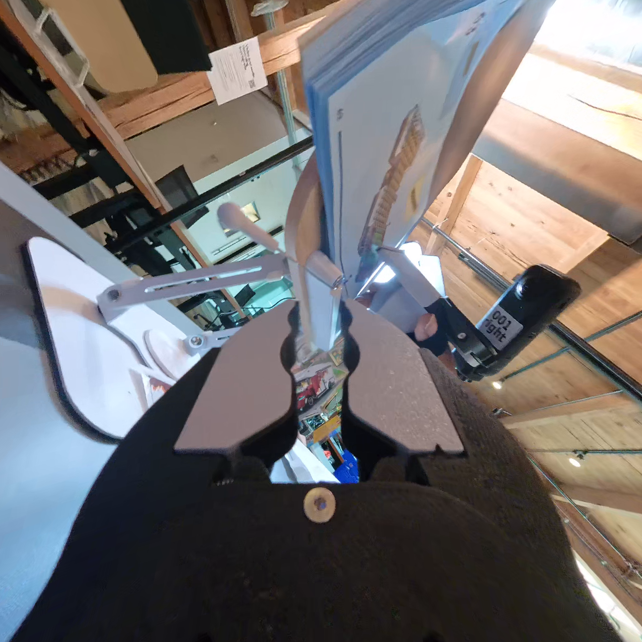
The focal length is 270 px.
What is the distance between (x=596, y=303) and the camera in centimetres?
247.4

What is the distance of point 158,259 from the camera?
1.917m

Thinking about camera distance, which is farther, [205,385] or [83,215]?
[83,215]

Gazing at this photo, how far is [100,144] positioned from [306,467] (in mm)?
1441

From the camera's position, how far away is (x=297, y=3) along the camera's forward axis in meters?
3.118

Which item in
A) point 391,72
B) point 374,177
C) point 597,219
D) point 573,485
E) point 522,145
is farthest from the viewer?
point 573,485

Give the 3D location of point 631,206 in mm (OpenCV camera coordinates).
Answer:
(1370, -506, 1189)

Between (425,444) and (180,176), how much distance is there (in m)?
2.556

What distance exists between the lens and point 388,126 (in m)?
0.125

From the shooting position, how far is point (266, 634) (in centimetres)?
3.7

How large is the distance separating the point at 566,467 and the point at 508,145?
4915mm

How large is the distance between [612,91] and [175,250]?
93.21 inches

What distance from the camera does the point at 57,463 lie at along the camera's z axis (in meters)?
0.112

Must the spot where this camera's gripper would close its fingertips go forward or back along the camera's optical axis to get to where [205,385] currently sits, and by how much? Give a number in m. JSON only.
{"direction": "back", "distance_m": 0.065}

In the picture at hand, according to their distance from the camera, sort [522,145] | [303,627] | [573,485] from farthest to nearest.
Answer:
[573,485] > [522,145] > [303,627]

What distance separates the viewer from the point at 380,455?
6.8 centimetres

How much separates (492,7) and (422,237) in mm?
4183

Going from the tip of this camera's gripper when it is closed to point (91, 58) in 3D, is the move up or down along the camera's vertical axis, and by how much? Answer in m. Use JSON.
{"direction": "up", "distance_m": 0.956}

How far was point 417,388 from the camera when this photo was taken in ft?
0.259

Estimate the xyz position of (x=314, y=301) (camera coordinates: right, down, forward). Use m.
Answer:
(-0.005, -0.014, 0.200)

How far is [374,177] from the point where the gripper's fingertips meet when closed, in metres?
0.075

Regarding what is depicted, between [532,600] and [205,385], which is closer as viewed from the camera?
[532,600]

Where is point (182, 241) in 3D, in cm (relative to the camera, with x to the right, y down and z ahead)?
(-83.9, -47.8, 162.7)

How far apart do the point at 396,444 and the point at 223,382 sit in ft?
0.167

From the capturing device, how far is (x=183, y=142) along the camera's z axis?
4.320 metres

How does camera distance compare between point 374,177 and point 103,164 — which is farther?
point 103,164

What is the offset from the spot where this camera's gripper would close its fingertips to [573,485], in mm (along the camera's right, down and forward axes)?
(3970, 2596, 4088)
